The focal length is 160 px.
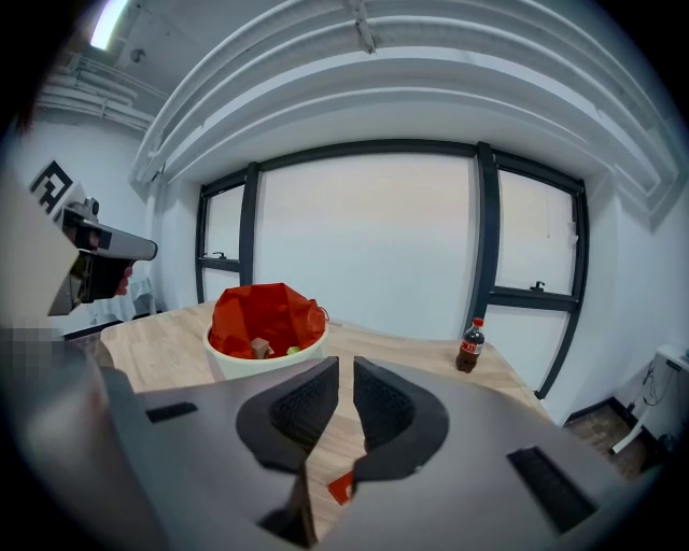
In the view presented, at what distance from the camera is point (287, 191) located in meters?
1.121

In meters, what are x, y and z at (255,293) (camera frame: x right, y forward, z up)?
(-0.153, 0.253, -0.027)

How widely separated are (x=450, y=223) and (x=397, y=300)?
0.565 metres

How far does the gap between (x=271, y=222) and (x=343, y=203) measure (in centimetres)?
61.0

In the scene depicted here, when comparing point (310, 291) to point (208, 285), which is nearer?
point (310, 291)

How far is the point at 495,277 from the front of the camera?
2.351ft

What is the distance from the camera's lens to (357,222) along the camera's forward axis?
3.262ft

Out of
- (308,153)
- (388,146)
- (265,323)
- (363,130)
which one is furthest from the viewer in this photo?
(308,153)

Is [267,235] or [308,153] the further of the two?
[267,235]

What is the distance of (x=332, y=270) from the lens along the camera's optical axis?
1079mm

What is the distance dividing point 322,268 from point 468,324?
983mm

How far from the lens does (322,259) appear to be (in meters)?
1.093

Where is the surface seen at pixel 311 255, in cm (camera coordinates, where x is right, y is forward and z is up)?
(-24.3, 111.4, 15.3)

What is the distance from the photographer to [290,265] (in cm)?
117.7

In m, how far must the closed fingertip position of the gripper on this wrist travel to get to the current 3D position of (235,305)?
0.196

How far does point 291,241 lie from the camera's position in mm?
1154

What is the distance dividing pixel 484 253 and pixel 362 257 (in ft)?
2.336

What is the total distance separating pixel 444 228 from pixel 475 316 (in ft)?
1.763

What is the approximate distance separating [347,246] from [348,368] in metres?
0.765

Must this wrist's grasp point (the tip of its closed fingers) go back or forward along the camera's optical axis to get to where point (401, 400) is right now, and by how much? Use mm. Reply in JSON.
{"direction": "back", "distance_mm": 41}

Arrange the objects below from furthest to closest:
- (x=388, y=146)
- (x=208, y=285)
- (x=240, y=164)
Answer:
(x=208, y=285)
(x=240, y=164)
(x=388, y=146)

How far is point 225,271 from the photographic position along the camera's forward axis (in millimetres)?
1388

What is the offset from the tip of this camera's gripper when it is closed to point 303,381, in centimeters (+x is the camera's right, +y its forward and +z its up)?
(-1.5, -3.2, -0.1)

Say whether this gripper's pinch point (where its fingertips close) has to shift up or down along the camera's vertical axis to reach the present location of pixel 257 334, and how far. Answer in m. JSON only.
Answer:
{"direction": "down", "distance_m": 0.057}

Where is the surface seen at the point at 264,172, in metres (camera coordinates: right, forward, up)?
(-0.708, 1.172, 0.904)

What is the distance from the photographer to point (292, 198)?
1.117 metres

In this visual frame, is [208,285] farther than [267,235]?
Yes
